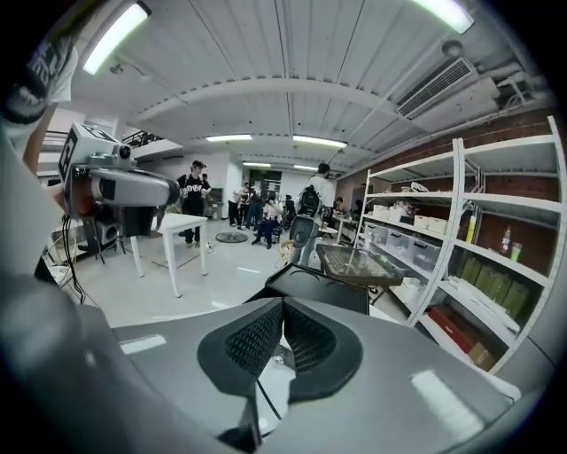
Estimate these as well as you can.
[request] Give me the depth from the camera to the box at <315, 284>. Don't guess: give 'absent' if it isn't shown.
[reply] 34cm
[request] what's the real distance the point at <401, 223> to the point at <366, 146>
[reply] 276cm
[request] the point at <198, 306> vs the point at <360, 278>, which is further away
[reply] the point at <198, 306>
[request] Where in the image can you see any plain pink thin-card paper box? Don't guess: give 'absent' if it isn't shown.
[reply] absent
